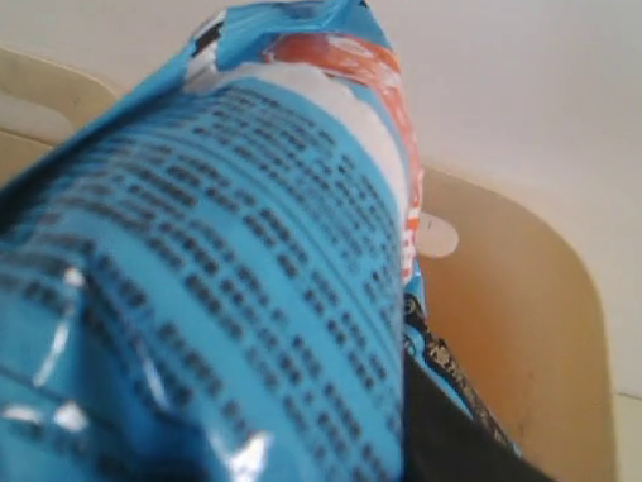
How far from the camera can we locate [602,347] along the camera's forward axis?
23.1 centimetres

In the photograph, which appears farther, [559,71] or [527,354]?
[527,354]

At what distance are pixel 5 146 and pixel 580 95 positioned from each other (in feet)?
0.915

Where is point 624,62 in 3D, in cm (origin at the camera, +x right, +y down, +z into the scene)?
(11.1, -6.5, 23.0)

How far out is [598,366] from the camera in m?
0.228

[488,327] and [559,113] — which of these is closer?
[559,113]

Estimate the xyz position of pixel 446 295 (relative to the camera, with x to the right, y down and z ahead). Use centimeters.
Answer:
(6.1, 2.6, 31.2)

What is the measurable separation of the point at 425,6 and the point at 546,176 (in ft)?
0.324

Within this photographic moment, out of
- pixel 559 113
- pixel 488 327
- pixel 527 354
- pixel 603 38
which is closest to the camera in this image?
pixel 603 38

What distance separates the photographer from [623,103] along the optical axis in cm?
24.3

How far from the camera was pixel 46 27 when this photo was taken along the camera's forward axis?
270 mm

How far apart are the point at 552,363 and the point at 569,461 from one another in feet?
0.141

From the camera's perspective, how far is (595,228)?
29.9 centimetres

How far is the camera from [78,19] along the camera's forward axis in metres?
0.262

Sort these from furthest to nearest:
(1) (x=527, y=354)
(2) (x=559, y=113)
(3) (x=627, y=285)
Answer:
(3) (x=627, y=285), (1) (x=527, y=354), (2) (x=559, y=113)

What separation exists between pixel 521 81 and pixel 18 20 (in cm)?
21.8

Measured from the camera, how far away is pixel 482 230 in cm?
28.5

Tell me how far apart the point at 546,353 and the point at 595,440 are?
51mm

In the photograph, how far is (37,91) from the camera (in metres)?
0.295

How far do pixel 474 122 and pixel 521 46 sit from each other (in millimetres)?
40

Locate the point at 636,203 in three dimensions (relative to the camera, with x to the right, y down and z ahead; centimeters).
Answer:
(13.8, -1.7, 28.2)

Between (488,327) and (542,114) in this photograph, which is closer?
(542,114)

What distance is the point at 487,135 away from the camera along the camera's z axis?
0.880ft
